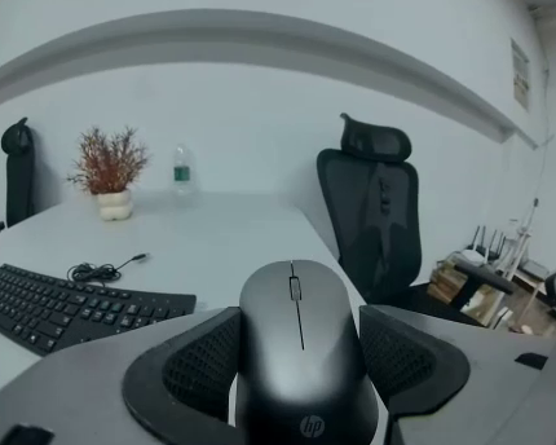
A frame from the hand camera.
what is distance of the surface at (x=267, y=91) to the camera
73.9 centimeters.
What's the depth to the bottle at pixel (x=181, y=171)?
76.2 centimeters.
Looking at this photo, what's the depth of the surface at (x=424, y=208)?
105.7 centimeters.
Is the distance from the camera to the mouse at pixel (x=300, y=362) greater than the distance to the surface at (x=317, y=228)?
No.
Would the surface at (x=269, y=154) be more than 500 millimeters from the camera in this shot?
Yes.
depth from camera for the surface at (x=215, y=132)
77.6 centimeters.
